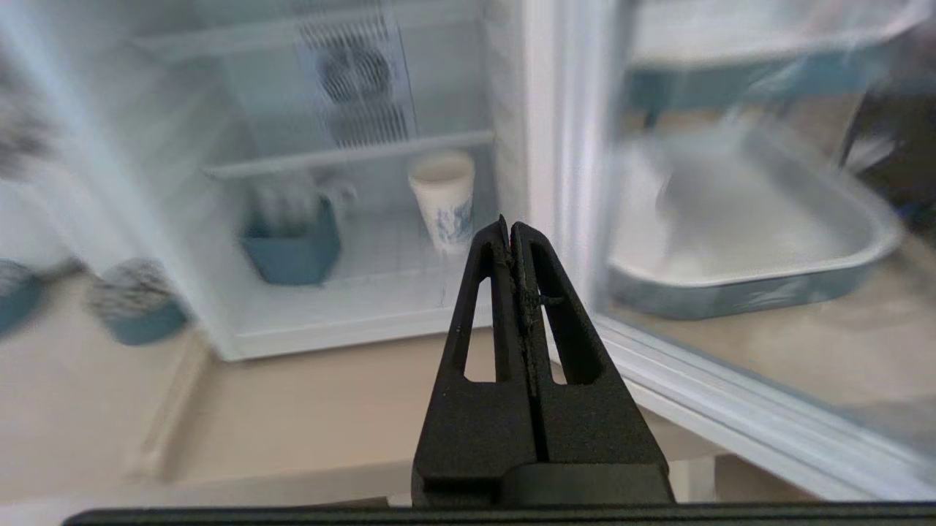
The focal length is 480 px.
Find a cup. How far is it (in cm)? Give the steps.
Pixel: (444, 199)
Edges: (417, 201), (472, 201)
Size in the image = 472 − 417 = 55 px
Real size ≈ 6.3 cm
Distance = focal length × real size / size in the image = 480 × 6.3 / 55 = 55.0 cm
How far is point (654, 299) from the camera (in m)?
0.534
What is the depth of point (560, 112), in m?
0.331
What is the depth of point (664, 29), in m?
0.619
